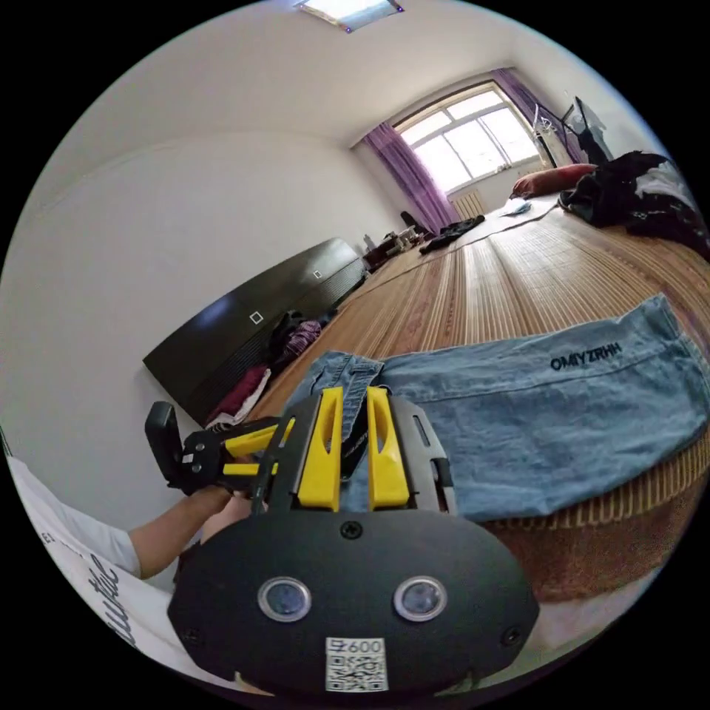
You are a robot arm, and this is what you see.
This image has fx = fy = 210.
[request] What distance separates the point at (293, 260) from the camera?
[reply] The camera is 1.585 m from the point at (293, 260).
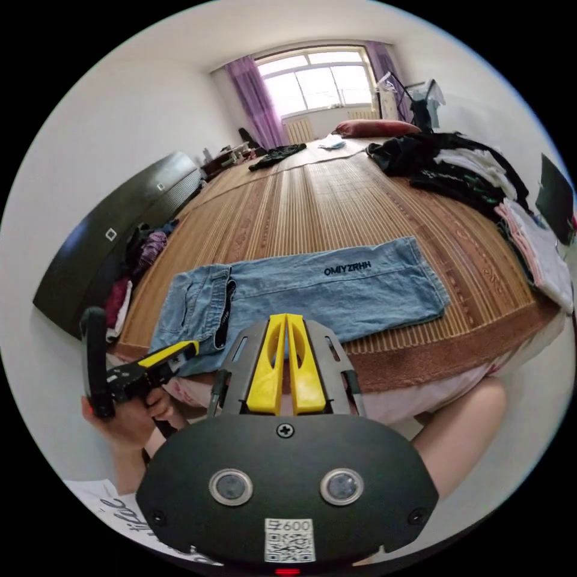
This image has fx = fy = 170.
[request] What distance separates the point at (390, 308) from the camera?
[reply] The camera is 0.260 m from the point at (390, 308).
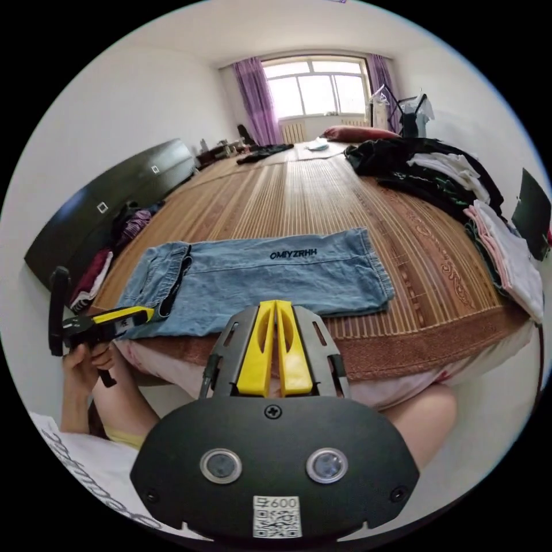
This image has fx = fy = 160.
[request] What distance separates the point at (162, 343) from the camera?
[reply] The camera is 0.284 m from the point at (162, 343).
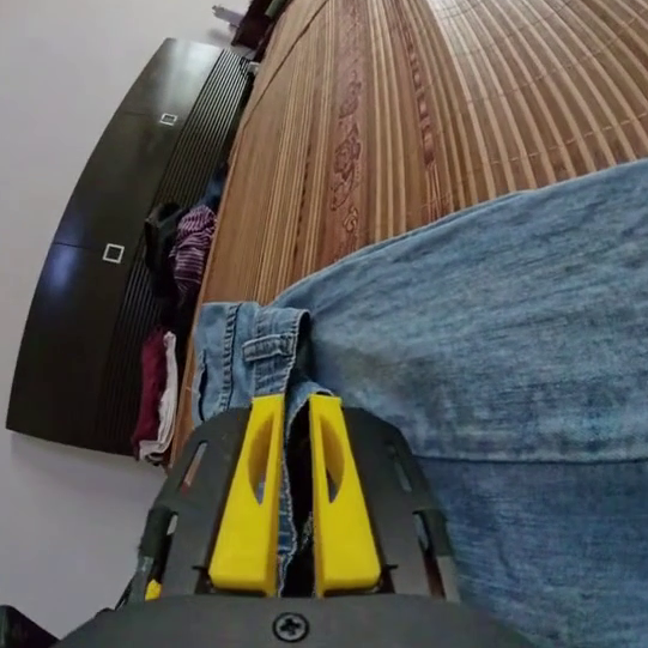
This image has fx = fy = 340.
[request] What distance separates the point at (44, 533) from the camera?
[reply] The camera is 0.843 m from the point at (44, 533).
